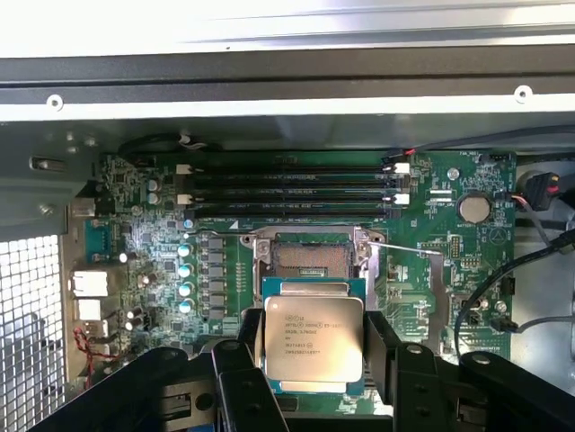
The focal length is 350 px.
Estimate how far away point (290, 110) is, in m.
0.104
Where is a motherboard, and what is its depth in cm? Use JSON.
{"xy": [196, 224], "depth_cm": 26.3}
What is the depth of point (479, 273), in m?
0.255
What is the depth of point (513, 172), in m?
0.250
